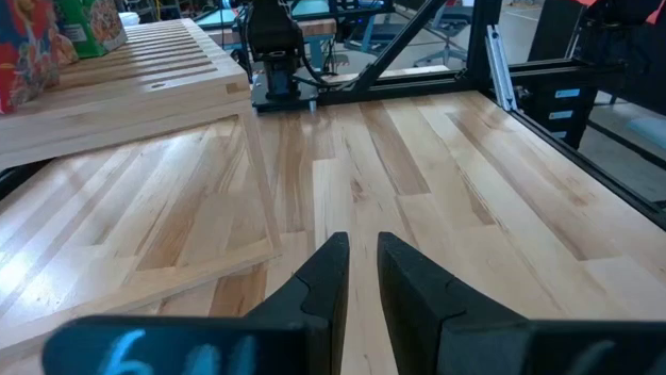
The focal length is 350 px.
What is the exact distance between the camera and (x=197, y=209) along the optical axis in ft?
1.288

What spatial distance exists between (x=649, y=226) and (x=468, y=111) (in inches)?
11.89

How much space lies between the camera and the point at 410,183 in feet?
1.306

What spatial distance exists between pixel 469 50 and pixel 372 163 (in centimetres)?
32.5

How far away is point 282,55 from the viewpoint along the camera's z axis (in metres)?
0.584

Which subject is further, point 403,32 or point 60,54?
point 403,32

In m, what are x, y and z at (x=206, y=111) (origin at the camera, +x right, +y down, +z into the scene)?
(-0.084, -0.051, 0.231)

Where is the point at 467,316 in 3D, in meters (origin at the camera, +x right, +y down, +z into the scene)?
(0.023, 0.022, 0.058)

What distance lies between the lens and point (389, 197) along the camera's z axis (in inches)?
14.94

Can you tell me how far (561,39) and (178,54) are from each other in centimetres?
347.0

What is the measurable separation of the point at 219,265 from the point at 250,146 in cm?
11.6

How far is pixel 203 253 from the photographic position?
1.084 ft

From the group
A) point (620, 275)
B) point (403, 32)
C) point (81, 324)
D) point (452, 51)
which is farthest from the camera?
point (452, 51)

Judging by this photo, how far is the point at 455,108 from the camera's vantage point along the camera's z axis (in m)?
0.573

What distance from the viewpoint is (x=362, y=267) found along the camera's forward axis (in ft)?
0.976

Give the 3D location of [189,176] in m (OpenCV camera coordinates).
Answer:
(-0.188, -0.015, 0.454)

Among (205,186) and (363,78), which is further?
(363,78)

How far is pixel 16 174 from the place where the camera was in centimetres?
47.4

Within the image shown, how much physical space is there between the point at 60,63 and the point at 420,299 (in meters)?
0.356

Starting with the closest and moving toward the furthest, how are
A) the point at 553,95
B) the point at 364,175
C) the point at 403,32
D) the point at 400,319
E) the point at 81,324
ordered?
the point at 81,324 < the point at 400,319 < the point at 364,175 < the point at 403,32 < the point at 553,95

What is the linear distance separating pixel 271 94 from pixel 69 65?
1.141 ft

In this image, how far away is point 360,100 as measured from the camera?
0.630m

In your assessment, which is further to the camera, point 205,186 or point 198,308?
point 205,186
